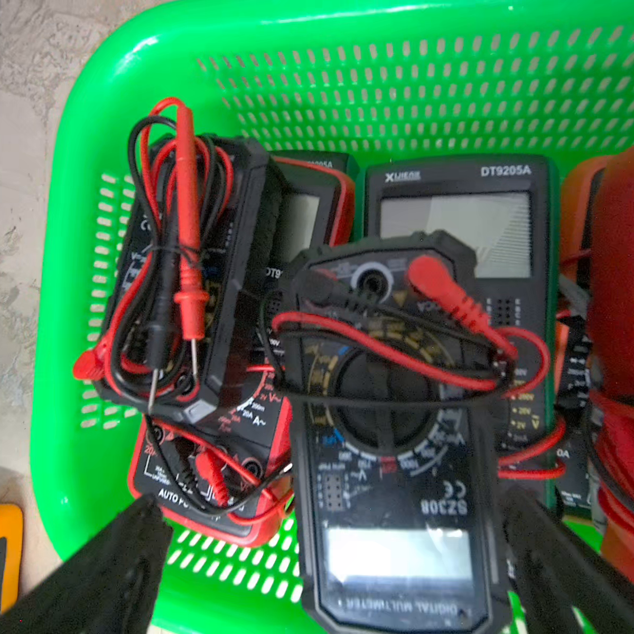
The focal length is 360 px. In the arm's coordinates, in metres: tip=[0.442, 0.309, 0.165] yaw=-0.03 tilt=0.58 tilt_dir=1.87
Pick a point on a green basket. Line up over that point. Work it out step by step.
Green basket: pixel (380, 80)
Where the gripper would land: (349, 488)
Error right in the image ≈ 0.007 m
Error up in the image ≈ 0.165 m
Image right, in the arm's axes = (cos(yaw), sin(yaw)) = (cos(-0.03), sin(-0.03)) = (1.000, -0.030)
Image up, in the arm's axes = (-sin(yaw), cos(yaw)) = (0.030, 1.000)
Move = error right × image right + error up × image up = 0.007 × (1.000, -0.030) + 0.165 × (0.030, 1.000) = (0.012, 0.165) m
Target = tip + move = (0.442, 0.309) + (0.012, 0.165) = (0.454, 0.474) m
Distance to move = √(0.012² + 0.165²) = 0.165 m
Already lined up (within 0.02 m)? 0.165 ≥ 0.02, so no
